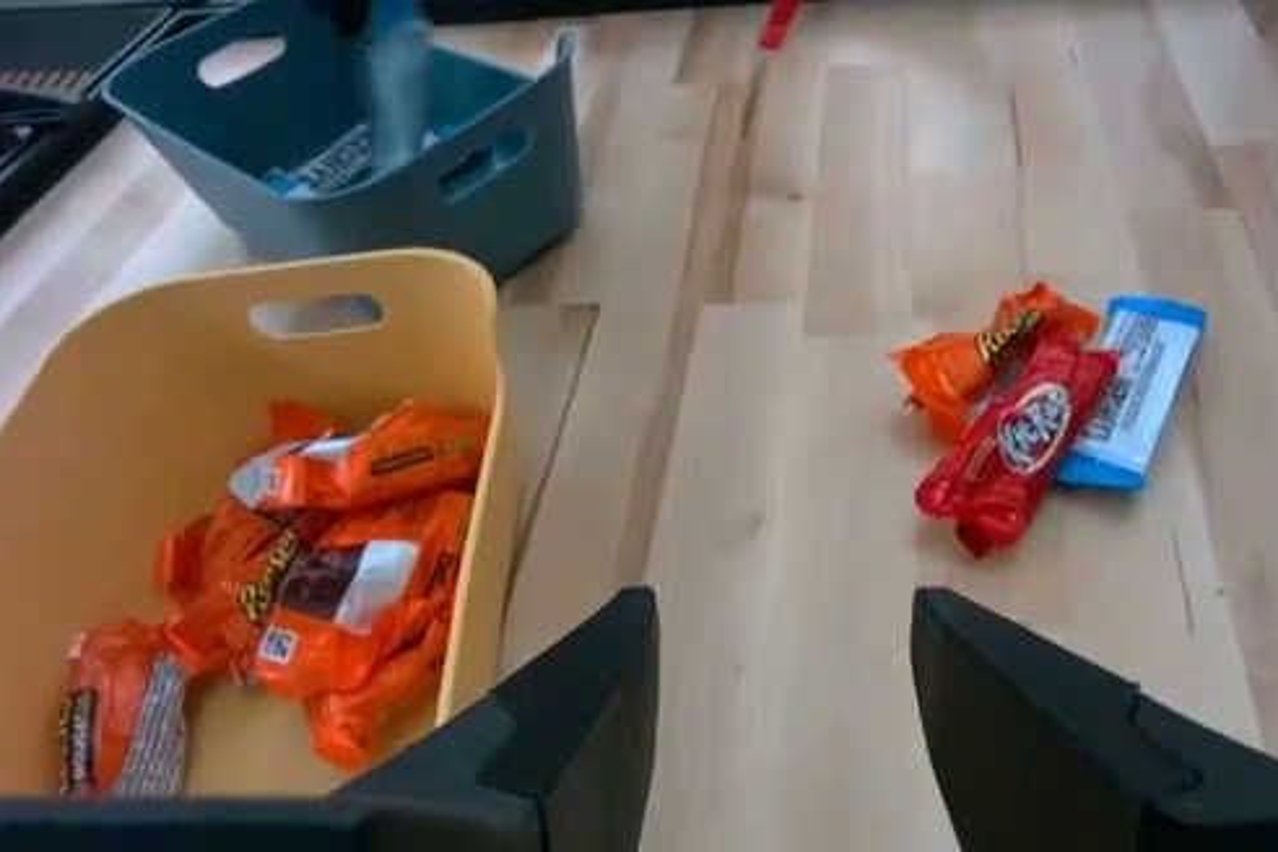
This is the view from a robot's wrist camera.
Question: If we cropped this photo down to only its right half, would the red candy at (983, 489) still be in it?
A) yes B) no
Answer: A)

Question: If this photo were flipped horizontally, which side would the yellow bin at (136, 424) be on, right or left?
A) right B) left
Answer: A)

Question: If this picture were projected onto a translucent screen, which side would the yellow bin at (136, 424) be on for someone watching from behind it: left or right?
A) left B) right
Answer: B)

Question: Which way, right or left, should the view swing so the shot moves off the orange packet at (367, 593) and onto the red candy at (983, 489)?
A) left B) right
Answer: B)

